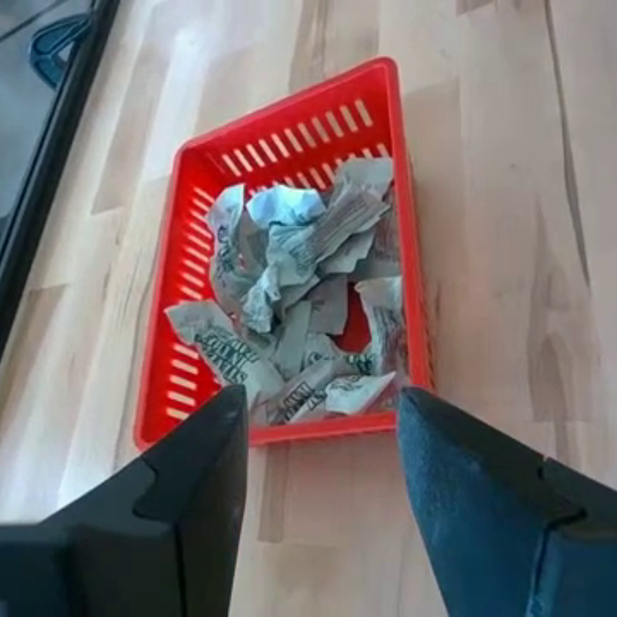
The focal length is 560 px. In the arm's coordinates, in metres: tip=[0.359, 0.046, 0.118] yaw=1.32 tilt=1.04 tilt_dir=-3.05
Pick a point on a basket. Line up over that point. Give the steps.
Basket: at (175, 257)
Going straight down, the gripper lands at: (464, 528)
Offset right in the picture ≈ -0.091 m
Offset up in the picture ≈ 0.114 m
Picture right, in the arm's axes = (cos(yaw), sin(yaw)) = (cos(1.32), sin(1.32)) = (0.248, 0.969)
Picture up, in the arm's axes = (-sin(yaw), cos(yaw)) = (-0.969, 0.248)
Move = offset right × picture right + offset up × picture up = -0.091 × (0.248, 0.969) + 0.114 × (-0.969, 0.248) = (-0.133, -0.060) m
New position = tip + move = (0.359, 0.046) + (-0.133, -0.060) = (0.226, -0.014) m
Length of the move = √((-0.133)² + (-0.060)²) = 0.146 m
Lined up before moving (within 0.02 m)? 0.146 ≥ 0.02, so no
